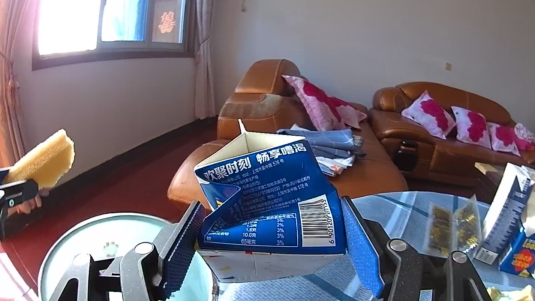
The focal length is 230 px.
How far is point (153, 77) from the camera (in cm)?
183.5
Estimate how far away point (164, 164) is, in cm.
174.0
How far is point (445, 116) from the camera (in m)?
1.687
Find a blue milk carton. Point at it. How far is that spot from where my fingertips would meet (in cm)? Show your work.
Where the fingertips would meet: at (269, 206), depth ≈ 12.9 cm
Blue milk carton: at (274, 223), depth ≈ 10.2 cm
Forward = object depth − fingertip depth = 10.2 − 12.9 = -2.7 cm
Right of the fingertips ≈ 0.2 cm
Down from the fingertips ≈ 0.1 cm
Distance = √(forward² + right² + down²) = √((-2.7)² + 0.2² + 0.1²) = 2.7 cm
